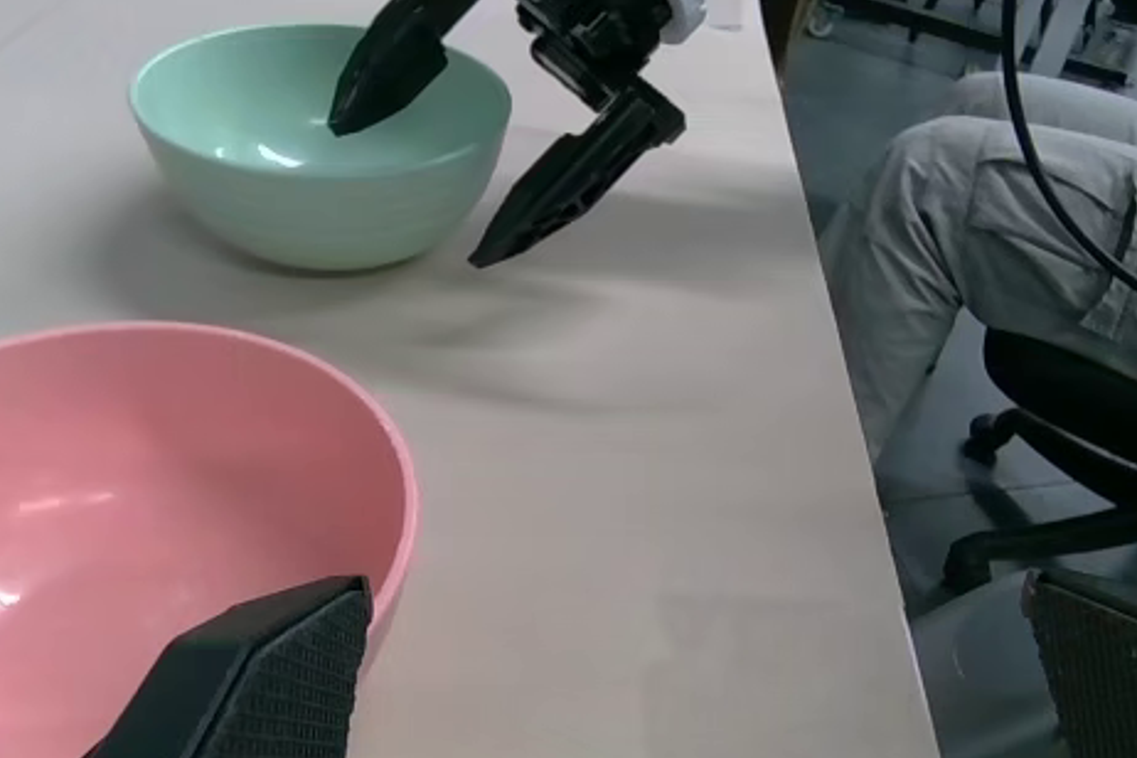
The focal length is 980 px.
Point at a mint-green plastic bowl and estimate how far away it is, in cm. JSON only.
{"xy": [230, 104], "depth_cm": 38.4}
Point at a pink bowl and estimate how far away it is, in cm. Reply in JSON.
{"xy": [50, 503], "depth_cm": 24.7}
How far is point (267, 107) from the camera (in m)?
0.393
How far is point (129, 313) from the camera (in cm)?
32.8
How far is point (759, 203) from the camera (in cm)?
43.6
